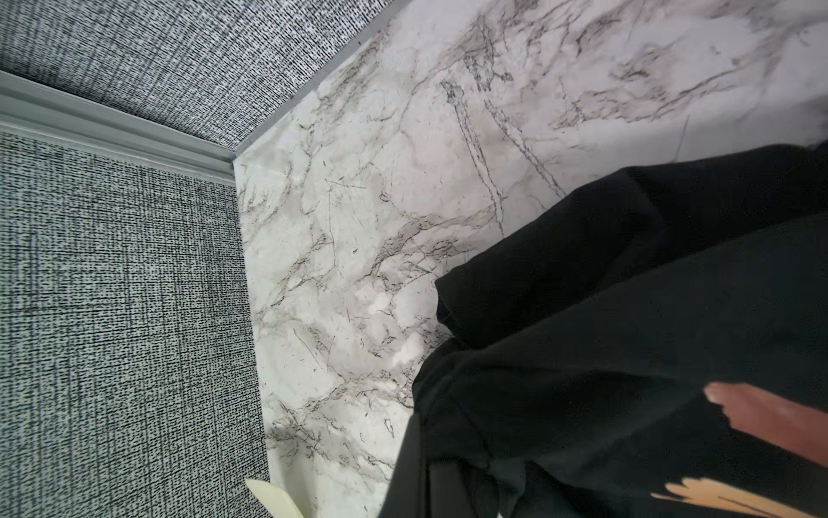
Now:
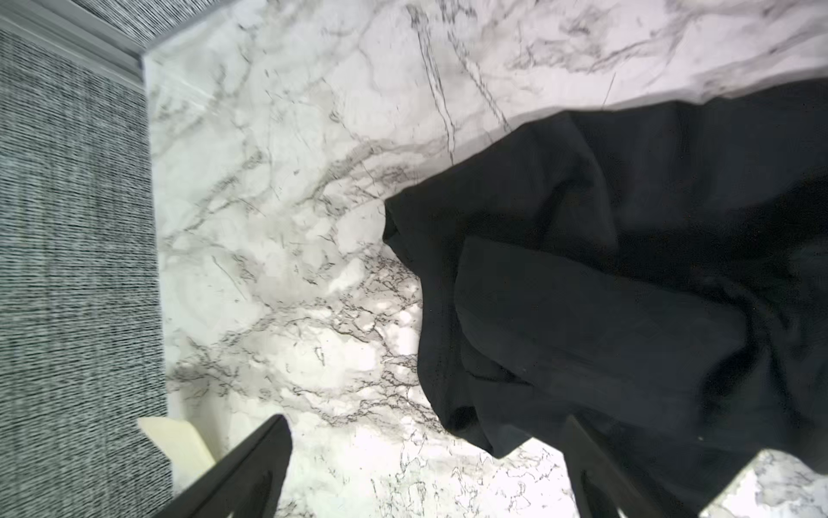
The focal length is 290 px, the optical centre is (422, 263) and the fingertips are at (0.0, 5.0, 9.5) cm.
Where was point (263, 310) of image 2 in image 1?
[337, 379]
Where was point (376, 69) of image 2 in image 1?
[418, 147]
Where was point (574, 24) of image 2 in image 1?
[627, 68]
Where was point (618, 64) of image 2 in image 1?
[691, 104]
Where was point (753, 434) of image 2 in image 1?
out of view
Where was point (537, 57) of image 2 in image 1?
[586, 111]
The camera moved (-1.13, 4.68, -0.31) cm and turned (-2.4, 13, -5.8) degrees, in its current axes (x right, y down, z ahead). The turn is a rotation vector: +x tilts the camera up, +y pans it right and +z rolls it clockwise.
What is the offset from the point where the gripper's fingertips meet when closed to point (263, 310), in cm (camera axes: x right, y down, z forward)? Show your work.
Match in image 1: (337, 379)
Lens distortion: small, but non-square pixels can throw off triangulation
Depth by eye ≈ 28.1 cm
Right of the camera ≈ -15.5 cm
Down from the camera ≈ 4.2 cm
Offset = (right, down, depth) - fingertips = (-15.5, 4.2, 28.1) - (0.0, 5.0, 9.5) = (-15.5, -0.8, 18.6) cm
If I closed now, would that point be between the fingertips? no
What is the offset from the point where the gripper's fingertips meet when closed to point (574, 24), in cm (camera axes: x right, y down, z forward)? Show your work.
Match in image 1: (627, 68)
Lens distortion: small
Without the rotation = (627, 68) rotated by (2.4, -13, 5.8) degrees = (561, 93)
Disparity in y = 93 - 24 = 69 px
Pixels from centre = 93 - 263 = -170 px
Depth = (focal length × move down - pixels from centre × move ahead) / disparity = (290 × 4.68 - (-170) × (-0.31)) / 69 = (1357.2 - 52.7) / 69 = 1304.5 / 69 = 18.9 cm
Right of the camera ≈ 9.8 cm
Down from the camera ≈ -14.6 cm
Offset = (right, down, depth) - fingertips = (9.8, -14.6, 18.9) - (0.0, 5.0, 9.5) = (9.8, -19.6, 9.4) cm
If I closed now, would that point be between the fingertips? no
